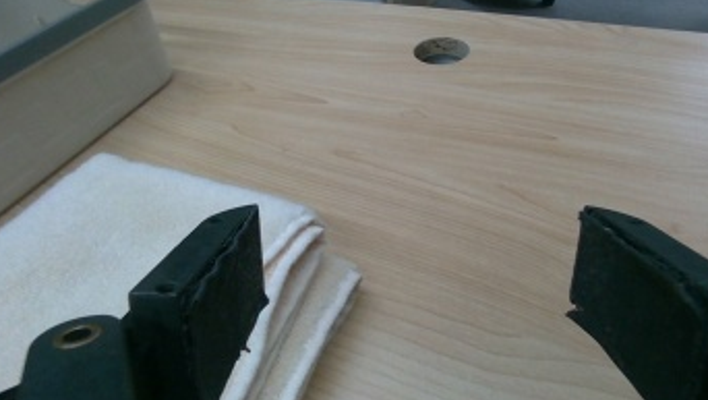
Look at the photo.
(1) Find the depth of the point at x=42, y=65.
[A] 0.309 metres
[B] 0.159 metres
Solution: A
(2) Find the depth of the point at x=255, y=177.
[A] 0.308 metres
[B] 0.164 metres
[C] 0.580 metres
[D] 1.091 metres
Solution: A
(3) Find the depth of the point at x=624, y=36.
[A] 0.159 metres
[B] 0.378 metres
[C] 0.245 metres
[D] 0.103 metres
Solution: B
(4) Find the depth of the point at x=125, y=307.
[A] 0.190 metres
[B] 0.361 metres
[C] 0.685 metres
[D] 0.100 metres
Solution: A
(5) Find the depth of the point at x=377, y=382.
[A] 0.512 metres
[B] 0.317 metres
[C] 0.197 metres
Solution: C
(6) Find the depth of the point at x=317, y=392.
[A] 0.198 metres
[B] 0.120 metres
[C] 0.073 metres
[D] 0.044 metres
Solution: A
